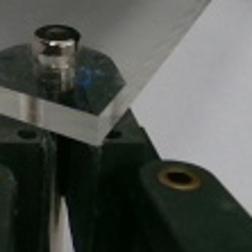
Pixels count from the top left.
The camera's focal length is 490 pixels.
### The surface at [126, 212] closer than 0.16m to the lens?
Yes

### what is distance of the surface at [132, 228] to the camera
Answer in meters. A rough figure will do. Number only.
0.08

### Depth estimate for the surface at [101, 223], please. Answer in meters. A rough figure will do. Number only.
0.08

